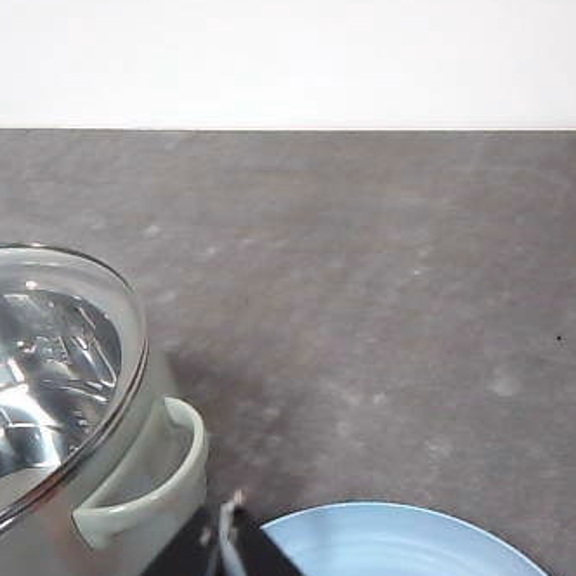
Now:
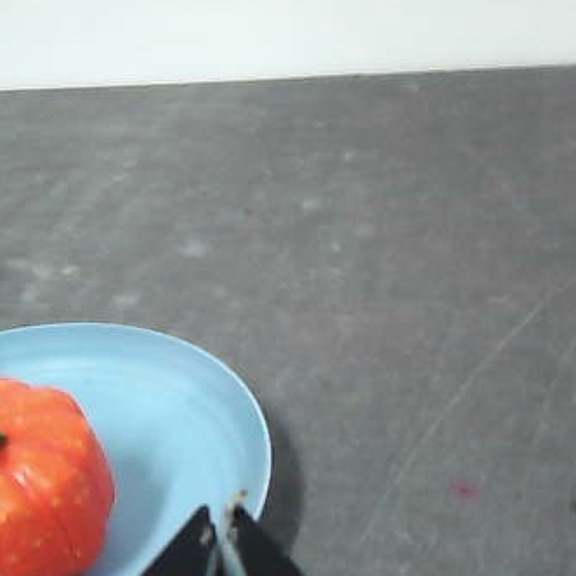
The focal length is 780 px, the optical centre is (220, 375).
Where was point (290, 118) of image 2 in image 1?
out of view
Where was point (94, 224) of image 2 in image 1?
[397, 337]
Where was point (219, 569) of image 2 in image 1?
on the gripper
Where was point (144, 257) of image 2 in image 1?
[453, 391]
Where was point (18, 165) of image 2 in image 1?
[313, 244]
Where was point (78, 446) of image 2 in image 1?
out of view
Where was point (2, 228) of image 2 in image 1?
[308, 331]
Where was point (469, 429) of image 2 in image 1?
out of view
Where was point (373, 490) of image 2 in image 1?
out of view
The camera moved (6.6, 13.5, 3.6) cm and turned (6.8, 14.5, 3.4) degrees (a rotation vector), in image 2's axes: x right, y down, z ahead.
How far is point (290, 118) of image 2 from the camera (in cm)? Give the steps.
In image 1: out of view, so can't triangulate
Depth: about 62.9 cm
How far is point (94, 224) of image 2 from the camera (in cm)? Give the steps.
In image 1: (397, 337)
Lens distortion: small
With the camera's turn undone = (397, 337) rotated by (-6.8, -14.5, -3.4) degrees = (197, 426)
Disparity in y = 426 - 224 = 202 px
Pixels from centre = 426 - 375 = 51 px
Depth = (focal length * move down - pixels from centre * move ahead) / disparity = (780 * 13.5 - 51 * 3.6) / 202 = (10530 - 183.6) / 202 = 10346.4 / 202 = 51.2 cm
